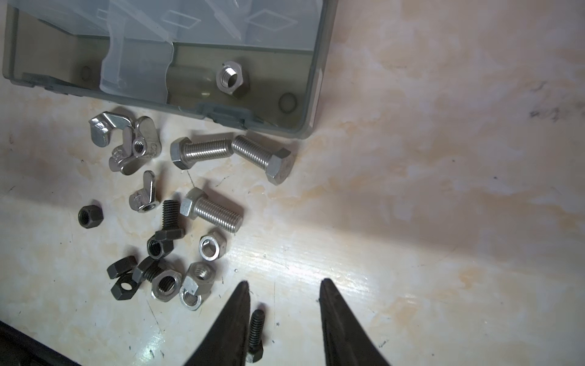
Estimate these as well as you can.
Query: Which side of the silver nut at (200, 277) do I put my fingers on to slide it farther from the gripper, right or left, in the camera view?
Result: Right
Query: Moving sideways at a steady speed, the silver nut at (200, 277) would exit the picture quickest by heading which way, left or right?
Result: Left
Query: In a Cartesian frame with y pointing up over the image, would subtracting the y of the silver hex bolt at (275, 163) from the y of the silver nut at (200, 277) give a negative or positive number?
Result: Negative
